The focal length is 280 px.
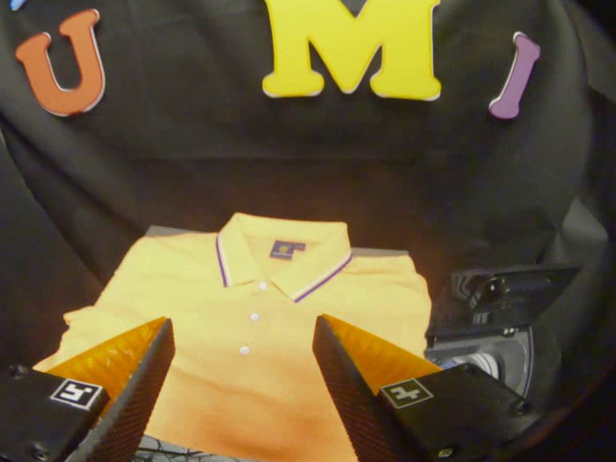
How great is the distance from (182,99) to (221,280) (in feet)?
1.454

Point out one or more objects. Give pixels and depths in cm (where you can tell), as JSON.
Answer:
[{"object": "washing machine", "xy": [491, 331]}, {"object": "yellow polo shirt", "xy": [249, 348], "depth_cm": 23.6}]

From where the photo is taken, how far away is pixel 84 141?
1.725 ft

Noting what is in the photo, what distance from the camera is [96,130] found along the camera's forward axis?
50.9cm

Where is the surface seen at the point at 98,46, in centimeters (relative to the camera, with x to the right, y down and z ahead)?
(-41.1, -44.6, 33.7)

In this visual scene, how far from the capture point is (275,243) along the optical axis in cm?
32.3

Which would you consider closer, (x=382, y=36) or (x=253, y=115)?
(x=382, y=36)

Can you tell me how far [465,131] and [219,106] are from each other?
1.875ft

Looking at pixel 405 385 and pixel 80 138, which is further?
pixel 80 138

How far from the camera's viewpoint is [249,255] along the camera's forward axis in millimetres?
311

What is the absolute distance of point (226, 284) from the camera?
28.9cm

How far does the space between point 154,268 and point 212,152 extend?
0.386 m

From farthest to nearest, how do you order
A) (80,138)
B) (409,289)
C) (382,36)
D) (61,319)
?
1. (61,319)
2. (80,138)
3. (382,36)
4. (409,289)

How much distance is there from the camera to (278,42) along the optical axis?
38.9 cm

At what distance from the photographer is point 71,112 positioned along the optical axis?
0.451 meters

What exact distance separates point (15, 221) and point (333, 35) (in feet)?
3.236

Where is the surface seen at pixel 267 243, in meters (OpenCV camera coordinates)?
(-0.046, 0.016, 0.322)

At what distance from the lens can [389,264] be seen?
32.0 centimetres
